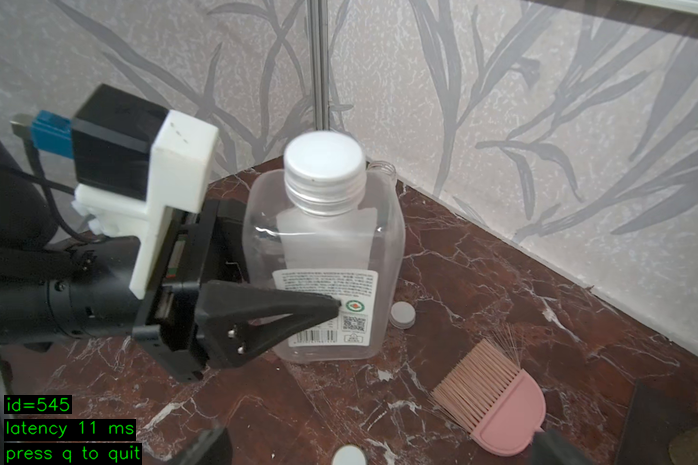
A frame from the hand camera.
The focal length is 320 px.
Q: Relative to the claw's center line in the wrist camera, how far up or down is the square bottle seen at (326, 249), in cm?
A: 2 centimetres up
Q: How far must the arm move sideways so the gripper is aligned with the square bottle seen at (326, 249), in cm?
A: 3 centimetres left
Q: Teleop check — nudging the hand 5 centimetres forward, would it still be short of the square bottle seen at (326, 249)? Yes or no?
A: yes
